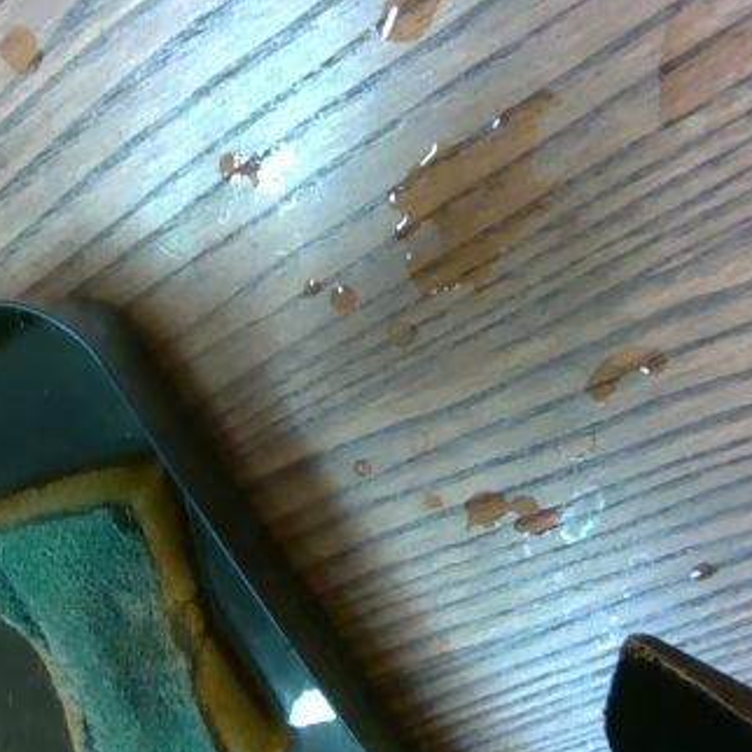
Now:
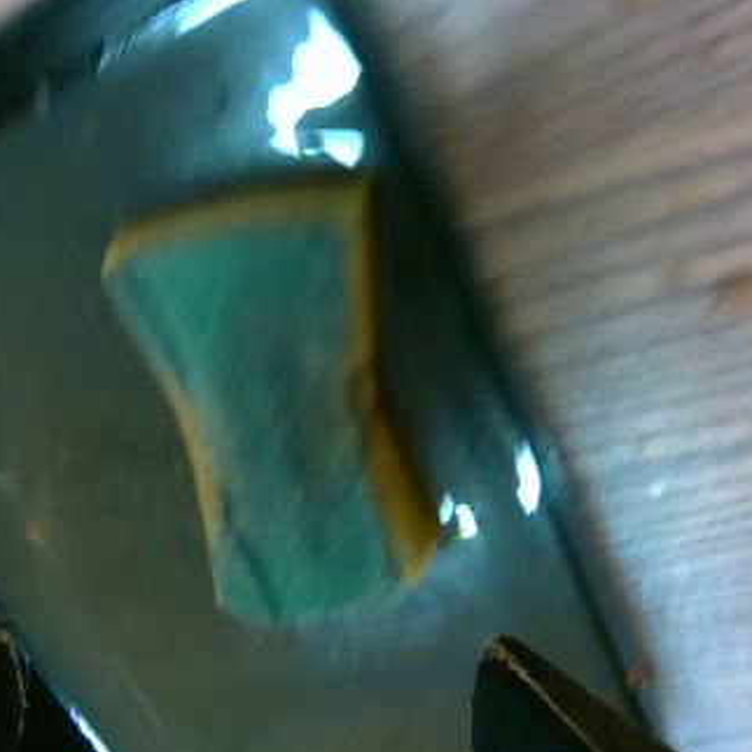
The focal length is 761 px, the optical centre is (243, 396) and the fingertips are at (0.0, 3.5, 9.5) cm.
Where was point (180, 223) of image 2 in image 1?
[17, 503]
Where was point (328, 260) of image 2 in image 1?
[127, 530]
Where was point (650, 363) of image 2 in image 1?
[432, 570]
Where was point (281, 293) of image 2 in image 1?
[96, 558]
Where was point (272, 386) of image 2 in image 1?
[102, 632]
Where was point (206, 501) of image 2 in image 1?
[73, 732]
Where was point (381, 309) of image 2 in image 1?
[195, 549]
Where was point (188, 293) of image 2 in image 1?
[24, 562]
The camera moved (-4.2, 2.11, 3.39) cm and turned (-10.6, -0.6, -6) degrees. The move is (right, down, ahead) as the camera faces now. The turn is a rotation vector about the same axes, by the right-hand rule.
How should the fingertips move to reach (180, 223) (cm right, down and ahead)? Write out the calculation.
Match in image 1: (17, 503)
Lens distortion: small
Without the rotation = (17, 503) rotated by (10.6, 0.6, 6) degrees = (24, 338)
Shift in x = 24 - 180 = -156 px
Pixels from centre = 24 - 243 = -219 px
Depth = (focal length * move right - pixels from centre * move ahead) / shift = (761 * (-4.2) - (-219) * 3.39) / (-156) = (-3196.2 - (-742.41)) / (-156) = -2453.79 / (-156) = 15.7 cm
Right of the camera = (x - centre x) * depth / focal length = (180 - 243) * 15.7 / 761 = -1.3 cm
Down from the camera = (y - centre y) * depth / focal length = (223 - 396) * 15.7 / 761 = -3.6 cm
From the fingertips = (right, down, depth) - fingertips = (-1.3, -3.6, 15.7) - (0.0, 3.5, 9.5) = (-1.3, -7.1, 6.2) cm
Between the fingers? no
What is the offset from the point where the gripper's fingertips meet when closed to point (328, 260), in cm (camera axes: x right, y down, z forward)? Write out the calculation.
Match in image 1: (127, 530)
Lens distortion: small
Without the rotation = (127, 530) rotated by (10.6, 0.6, 6) degrees = (131, 376)
Shift in x = 131 - 328 = -197 px
Pixels from centre = 131 - 243 = -112 px
Depth = (focal length * move right - pixels from centre * move ahead) / shift = (761 * (-4.2) - (-112) * 3.39) / (-197) = (-3196.2 - (-379.68)) / (-197) = -2816.52 / (-197) = 14.3 cm
Right of the camera = (x - centre x) * depth / focal length = (328 - 243) * 14.3 / 761 = 1.6 cm
Down from the camera = (y - centre y) * depth / focal length = (260 - 396) * 14.3 / 761 = -2.6 cm
From the fingertips = (right, down, depth) - fingertips = (1.6, -2.6, 14.3) - (0.0, 3.5, 9.5) = (1.6, -6.1, 4.8) cm
Between the fingers? no
